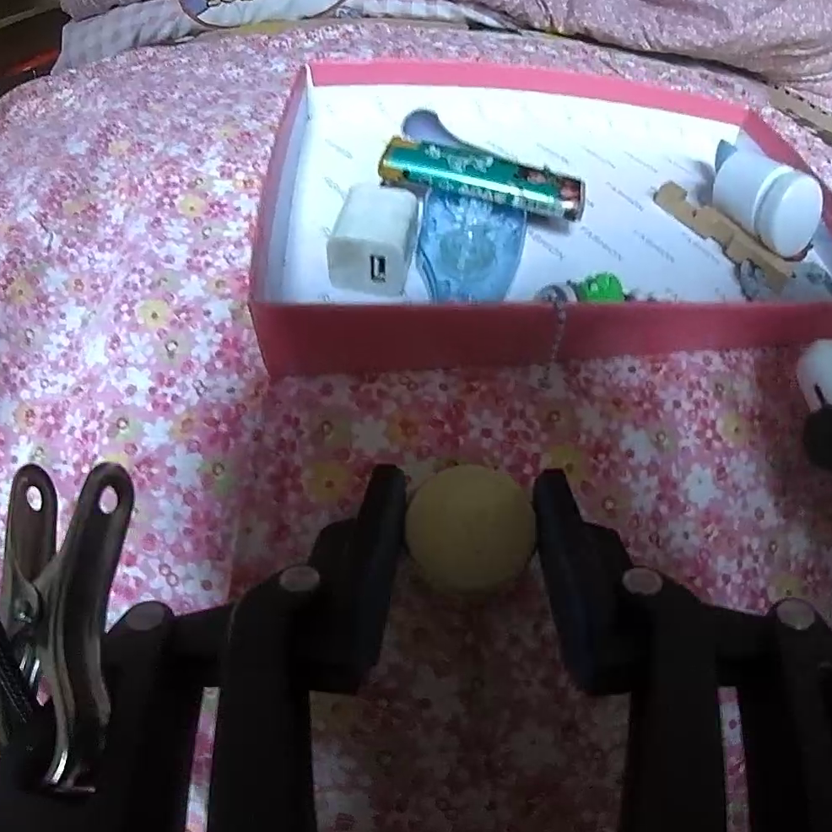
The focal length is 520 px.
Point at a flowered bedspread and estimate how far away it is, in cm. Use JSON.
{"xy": [64, 278], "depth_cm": 16.6}
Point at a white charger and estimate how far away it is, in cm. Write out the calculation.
Pixel: (371, 245)
Edge pixels: (332, 229), (414, 248)
Span in the image = √((414 - 332)² + (248 - 229)²) = 84 px
Real span ≈ 2.8 cm
Depth = focal length · real span / span in the image = 520 · 2.8 / 84 = 17.3 cm
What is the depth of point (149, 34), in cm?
57.1
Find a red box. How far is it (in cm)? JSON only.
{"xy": [569, 337], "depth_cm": 15.8}
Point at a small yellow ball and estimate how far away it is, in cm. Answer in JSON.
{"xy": [472, 535], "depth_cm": 10.7}
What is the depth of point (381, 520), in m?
0.096
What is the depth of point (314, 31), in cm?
42.4
